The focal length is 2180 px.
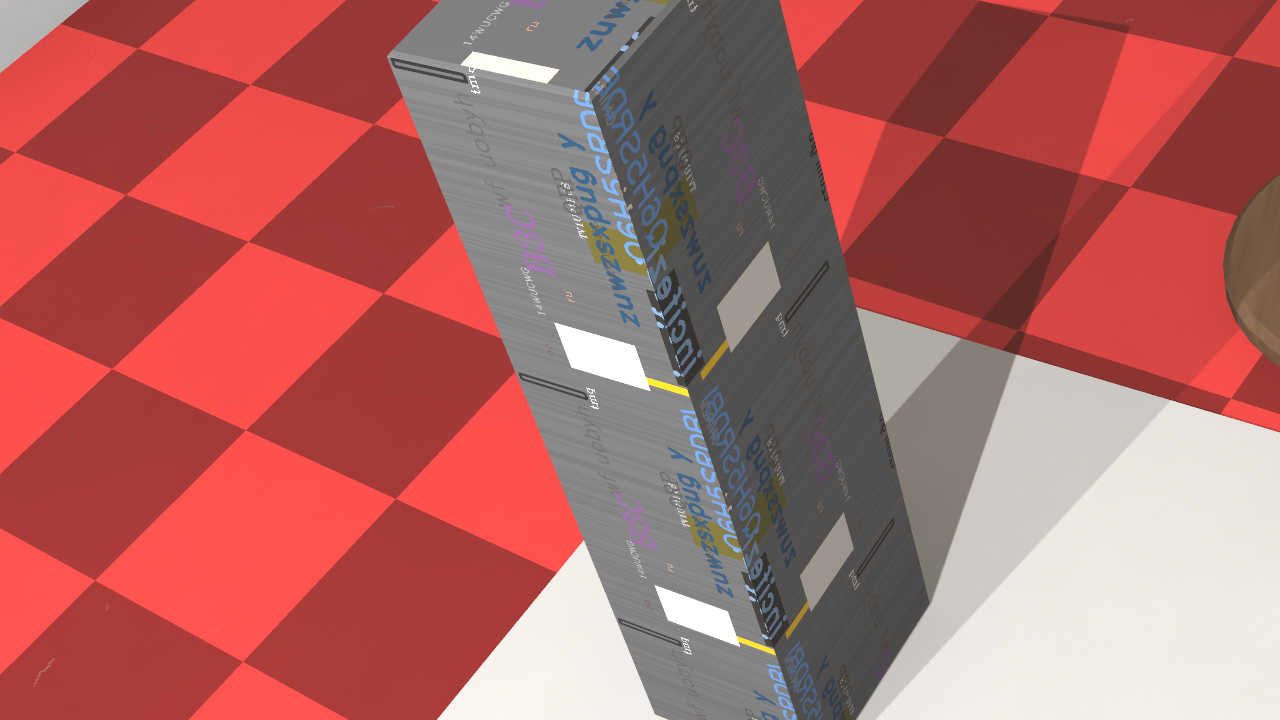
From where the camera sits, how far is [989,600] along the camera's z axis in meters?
0.456

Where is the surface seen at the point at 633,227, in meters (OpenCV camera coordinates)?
(-0.001, -0.020, 0.334)

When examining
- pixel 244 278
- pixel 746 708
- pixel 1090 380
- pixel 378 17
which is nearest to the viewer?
pixel 746 708

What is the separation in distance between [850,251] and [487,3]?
22.0cm

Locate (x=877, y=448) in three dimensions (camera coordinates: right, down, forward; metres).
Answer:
(0.046, 0.017, 0.420)

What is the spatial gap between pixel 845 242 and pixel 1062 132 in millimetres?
64

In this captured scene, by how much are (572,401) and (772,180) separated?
0.053 metres

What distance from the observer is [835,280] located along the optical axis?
0.391 meters

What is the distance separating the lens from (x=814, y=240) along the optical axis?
38.1 centimetres

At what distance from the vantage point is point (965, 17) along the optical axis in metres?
0.601

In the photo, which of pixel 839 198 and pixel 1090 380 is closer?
pixel 1090 380

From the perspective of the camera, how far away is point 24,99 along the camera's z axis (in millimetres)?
692

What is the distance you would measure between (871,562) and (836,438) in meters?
0.037

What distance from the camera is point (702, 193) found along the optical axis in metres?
0.347

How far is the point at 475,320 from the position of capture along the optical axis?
1.843 feet

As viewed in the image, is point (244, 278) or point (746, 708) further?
point (244, 278)

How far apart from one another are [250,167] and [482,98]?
316 mm

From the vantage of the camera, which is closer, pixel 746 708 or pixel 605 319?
pixel 605 319

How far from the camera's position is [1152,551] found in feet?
1.491

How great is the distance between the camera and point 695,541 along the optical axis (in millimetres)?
393

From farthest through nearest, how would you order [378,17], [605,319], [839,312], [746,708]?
[378,17] > [746,708] > [839,312] > [605,319]

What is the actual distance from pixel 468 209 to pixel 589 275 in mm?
24

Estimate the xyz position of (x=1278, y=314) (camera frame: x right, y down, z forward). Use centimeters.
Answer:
(14.1, -1.0, 48.3)
